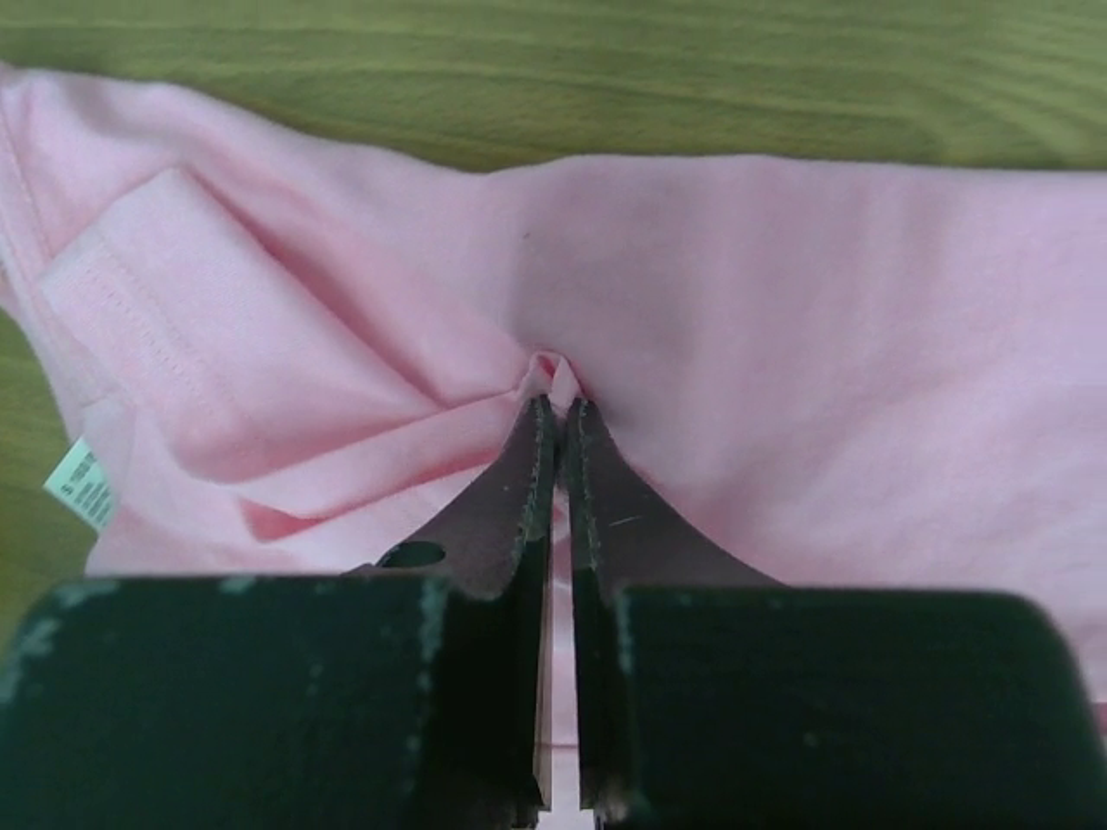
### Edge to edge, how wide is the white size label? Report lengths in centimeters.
2.1

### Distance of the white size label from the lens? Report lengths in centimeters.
19.4

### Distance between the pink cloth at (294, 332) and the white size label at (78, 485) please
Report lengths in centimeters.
9.3

